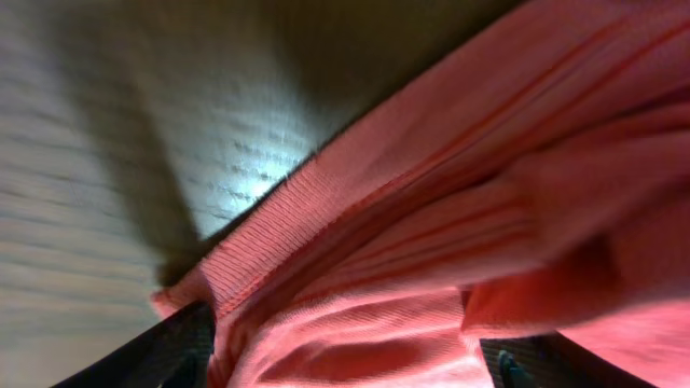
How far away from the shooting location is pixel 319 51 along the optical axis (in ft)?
0.215

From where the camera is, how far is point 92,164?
7.1 cm

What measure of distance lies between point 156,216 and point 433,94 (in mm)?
68

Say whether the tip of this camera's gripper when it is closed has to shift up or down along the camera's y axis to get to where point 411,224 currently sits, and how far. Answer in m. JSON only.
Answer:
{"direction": "up", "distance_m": 0.027}

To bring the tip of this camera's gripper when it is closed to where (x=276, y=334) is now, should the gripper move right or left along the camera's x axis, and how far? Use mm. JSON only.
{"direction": "left", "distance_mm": 18}

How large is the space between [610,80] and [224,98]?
8.0cm

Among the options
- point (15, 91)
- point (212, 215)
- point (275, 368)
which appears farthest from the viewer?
point (275, 368)

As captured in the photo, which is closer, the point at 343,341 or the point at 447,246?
the point at 447,246

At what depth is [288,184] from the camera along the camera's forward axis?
0.081 meters

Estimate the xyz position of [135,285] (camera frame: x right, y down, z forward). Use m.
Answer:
(-0.056, 0.024, 0.092)

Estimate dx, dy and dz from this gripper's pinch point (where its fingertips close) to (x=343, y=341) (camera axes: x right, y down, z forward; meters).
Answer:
(0.000, 0.011, 0.010)

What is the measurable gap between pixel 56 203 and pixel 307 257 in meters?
0.057

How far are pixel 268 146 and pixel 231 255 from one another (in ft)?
0.102

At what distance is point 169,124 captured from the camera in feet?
0.227

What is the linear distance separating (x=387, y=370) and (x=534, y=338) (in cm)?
5.5

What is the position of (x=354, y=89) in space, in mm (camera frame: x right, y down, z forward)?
(1, -21, 71)

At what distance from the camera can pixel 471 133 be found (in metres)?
0.076

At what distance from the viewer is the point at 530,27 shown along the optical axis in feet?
0.219

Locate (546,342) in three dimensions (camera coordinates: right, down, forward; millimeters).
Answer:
(39, 29, 67)

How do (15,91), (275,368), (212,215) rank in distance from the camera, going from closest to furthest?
(15,91), (212,215), (275,368)

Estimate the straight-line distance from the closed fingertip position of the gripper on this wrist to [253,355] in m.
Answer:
0.027

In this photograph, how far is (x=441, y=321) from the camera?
0.333 ft

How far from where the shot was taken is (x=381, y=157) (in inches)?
3.11

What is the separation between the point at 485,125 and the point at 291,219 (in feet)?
0.160

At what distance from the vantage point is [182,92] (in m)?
0.066

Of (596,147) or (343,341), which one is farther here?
(343,341)

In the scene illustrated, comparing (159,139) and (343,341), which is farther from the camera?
(343,341)
